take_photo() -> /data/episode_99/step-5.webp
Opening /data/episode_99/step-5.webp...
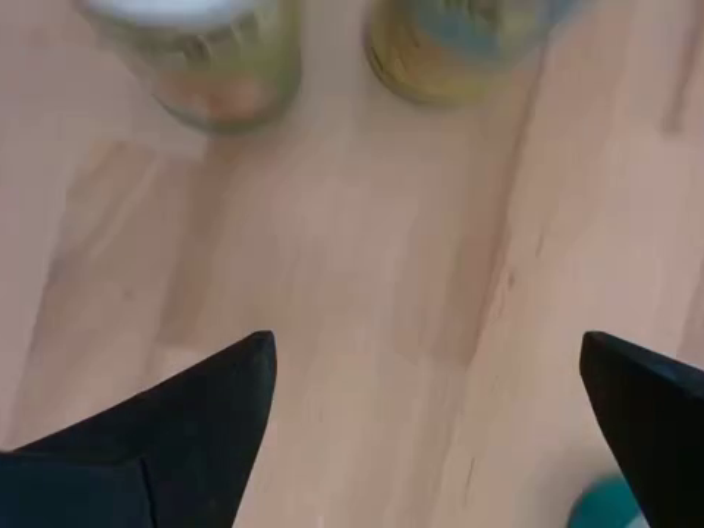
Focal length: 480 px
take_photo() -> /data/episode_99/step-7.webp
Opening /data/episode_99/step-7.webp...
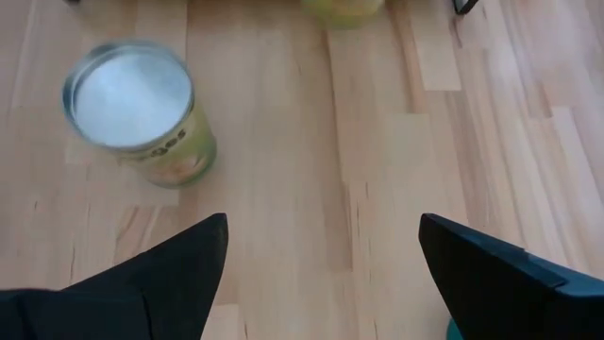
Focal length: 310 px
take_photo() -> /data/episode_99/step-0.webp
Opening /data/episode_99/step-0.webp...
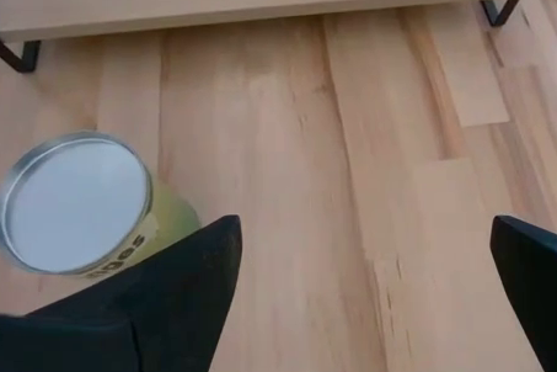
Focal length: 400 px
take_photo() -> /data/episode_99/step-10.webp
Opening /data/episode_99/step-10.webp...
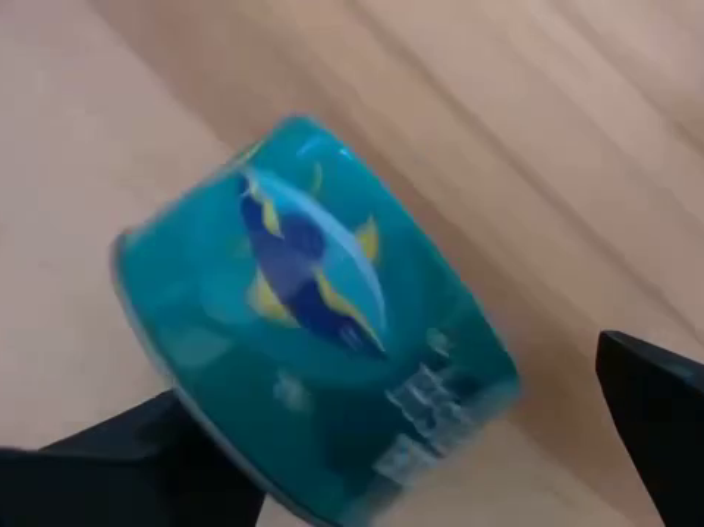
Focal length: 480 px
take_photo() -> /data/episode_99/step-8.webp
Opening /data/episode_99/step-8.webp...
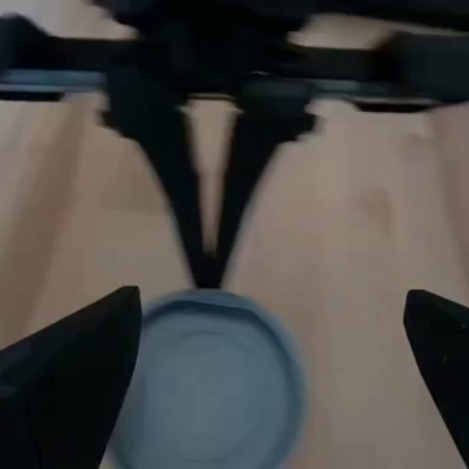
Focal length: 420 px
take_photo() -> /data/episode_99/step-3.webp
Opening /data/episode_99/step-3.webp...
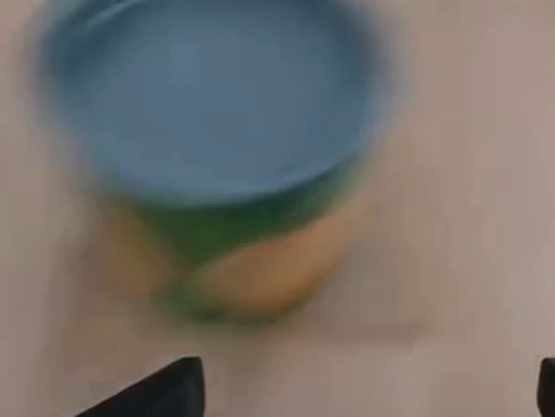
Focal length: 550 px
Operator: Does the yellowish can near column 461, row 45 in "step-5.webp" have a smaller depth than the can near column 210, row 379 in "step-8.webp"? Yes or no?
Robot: no
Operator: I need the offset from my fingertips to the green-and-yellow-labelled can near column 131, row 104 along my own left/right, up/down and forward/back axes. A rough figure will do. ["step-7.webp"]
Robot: 10 cm to the left, then 3 cm up, then 7 cm forward
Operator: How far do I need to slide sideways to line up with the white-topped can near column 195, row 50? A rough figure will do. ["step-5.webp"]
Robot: 6 cm to the left
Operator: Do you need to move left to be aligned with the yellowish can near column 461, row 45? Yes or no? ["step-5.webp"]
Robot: no
